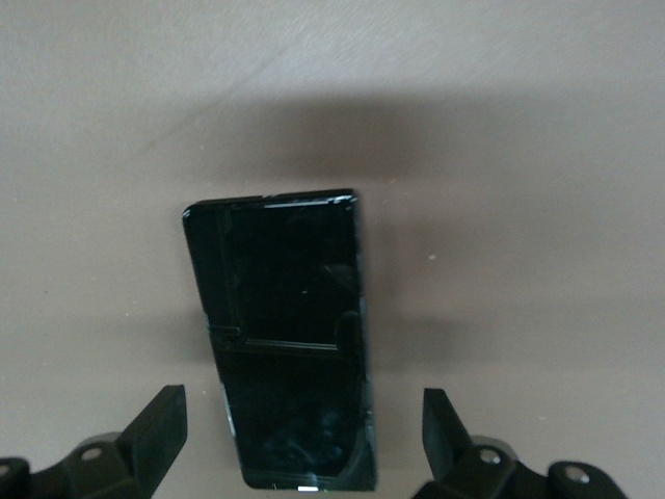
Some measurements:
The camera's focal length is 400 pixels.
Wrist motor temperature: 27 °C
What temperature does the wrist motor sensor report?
The wrist motor temperature is 27 °C.
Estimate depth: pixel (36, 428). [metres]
0.224
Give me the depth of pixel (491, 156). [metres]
0.154
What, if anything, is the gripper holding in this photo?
The gripper isn't holding anything.
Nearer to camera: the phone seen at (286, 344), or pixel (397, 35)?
pixel (397, 35)
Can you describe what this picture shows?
A black phone with a glossy, reflective surface lies on a plain greyish-beige surface, with the two black jaws of an open gripper at the bottom of the view.
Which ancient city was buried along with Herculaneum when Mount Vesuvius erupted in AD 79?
The city of Pompeii was buried by the eruption.
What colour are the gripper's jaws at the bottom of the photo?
Black
